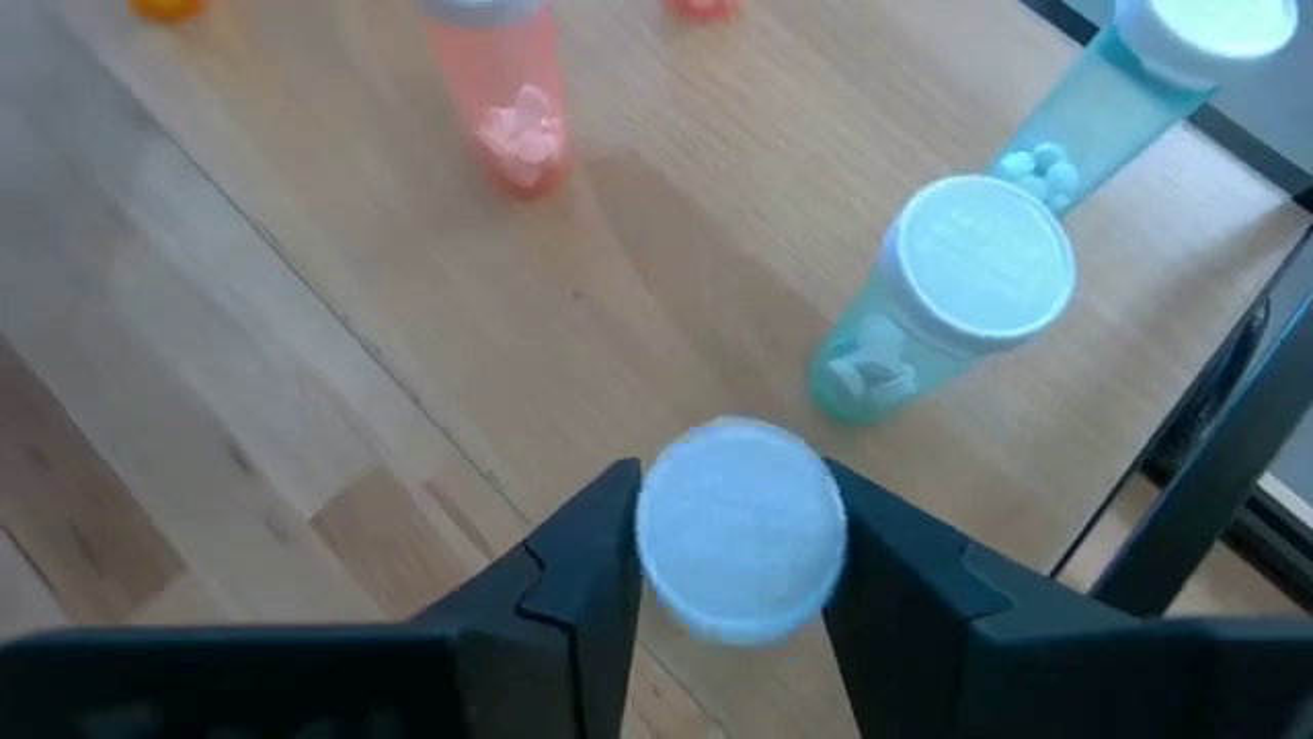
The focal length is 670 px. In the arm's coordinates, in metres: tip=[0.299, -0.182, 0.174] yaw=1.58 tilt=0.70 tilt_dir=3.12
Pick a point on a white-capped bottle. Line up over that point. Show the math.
White-capped bottle: pixel (741, 522)
Going straight down, the gripper lands at: (735, 484)
Gap right in the image ≈ -0.003 m
Gap up in the image ≈ -0.010 m
Image right, in the arm's axes = (cos(yaw), sin(yaw)) = (cos(1.58), sin(1.58)) = (-0.009, 1.000)
Image up, in the arm's axes = (-sin(yaw), cos(yaw)) = (-1.000, -0.009)
Move = gap right × image right + gap up × image up = -0.003 × (-0.009, 1.000) + (-0.010) × (-1.000, -0.009) = (0.010, -0.003) m
Target = tip + move = (0.299, -0.182) + (0.010, -0.003) = (0.309, -0.185) m
Length of the move = √(0.010² + (-0.003)²) = 0.010 m
Lined up before moving (within 0.02 m)? 0.010 < 0.02, so yes
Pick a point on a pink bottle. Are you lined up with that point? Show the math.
Pink bottle: pixel (499, 93)
Going straight down, the gripper lands at: (735, 484)
Gap right in the image ≈ -0.046 m
Gap up in the image ≈ 0.080 m
Image right, in the arm's axes = (cos(yaw), sin(yaw)) = (cos(1.58), sin(1.58)) = (-0.009, 1.000)
Image up, in the arm's axes = (-sin(yaw), cos(yaw)) = (-1.000, -0.009)
Move = gap right × image right + gap up × image up = -0.046 × (-0.009, 1.000) + 0.080 × (-1.000, -0.009) = (-0.080, -0.047) m
Target = tip + move = (0.299, -0.182) + (-0.080, -0.047) = (0.219, -0.229) m
Length of the move = √((-0.080)² + (-0.047)²) = 0.093 m
Lined up (within 0.02 m)? 0.093 ≥ 0.02, so no
